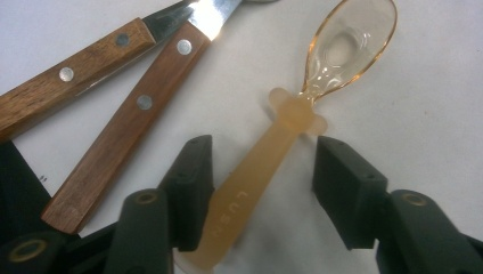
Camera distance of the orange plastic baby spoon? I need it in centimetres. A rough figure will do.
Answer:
11
